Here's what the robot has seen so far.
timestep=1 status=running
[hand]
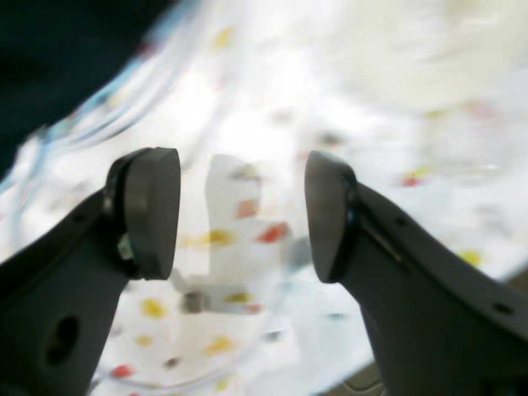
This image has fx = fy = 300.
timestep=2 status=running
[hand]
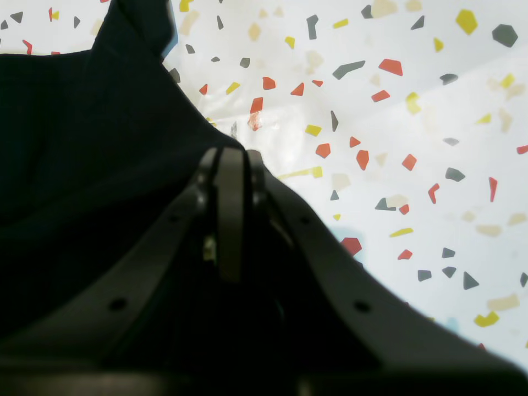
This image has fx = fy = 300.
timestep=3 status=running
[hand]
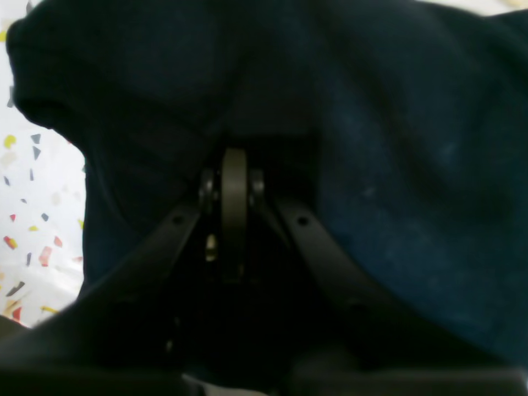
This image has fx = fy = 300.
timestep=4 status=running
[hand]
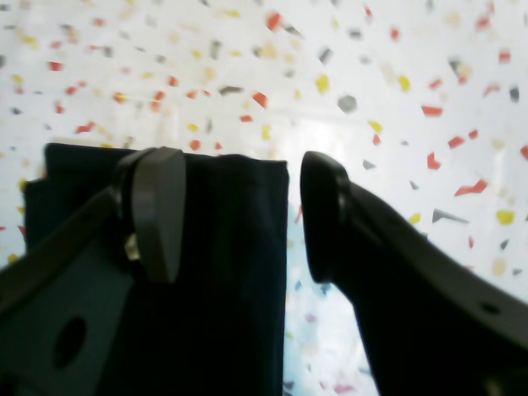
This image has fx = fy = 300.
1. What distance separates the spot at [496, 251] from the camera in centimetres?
approx. 22.1 cm
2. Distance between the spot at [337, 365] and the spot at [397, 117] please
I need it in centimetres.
approx. 18.9 cm
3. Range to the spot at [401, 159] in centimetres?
approx. 22.3 cm
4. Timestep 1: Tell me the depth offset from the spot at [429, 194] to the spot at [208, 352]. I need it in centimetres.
approx. 2.4 cm
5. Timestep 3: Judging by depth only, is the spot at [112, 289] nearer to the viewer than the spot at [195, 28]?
yep
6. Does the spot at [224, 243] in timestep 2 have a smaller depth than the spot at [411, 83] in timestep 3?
yep
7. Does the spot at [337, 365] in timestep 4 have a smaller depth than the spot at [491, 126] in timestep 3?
nope
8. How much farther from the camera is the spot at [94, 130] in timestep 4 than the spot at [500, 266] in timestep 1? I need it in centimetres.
10.1 cm
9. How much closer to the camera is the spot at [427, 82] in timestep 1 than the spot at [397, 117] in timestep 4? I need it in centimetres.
9.1 cm
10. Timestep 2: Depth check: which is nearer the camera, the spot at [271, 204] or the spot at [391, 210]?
the spot at [271, 204]
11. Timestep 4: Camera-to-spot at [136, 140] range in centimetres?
approx. 24.1 cm
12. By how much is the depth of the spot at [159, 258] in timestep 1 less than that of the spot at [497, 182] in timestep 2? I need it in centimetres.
10.0 cm
